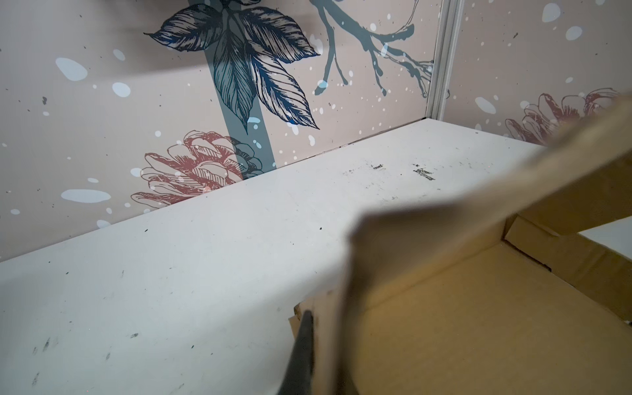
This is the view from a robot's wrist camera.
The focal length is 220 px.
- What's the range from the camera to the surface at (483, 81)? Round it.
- 61 cm.
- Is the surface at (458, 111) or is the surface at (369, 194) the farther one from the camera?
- The surface at (458, 111).
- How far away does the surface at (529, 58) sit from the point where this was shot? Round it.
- 52 cm.
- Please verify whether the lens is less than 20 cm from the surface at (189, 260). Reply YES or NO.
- NO.
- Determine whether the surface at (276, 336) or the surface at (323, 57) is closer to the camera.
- The surface at (276, 336).
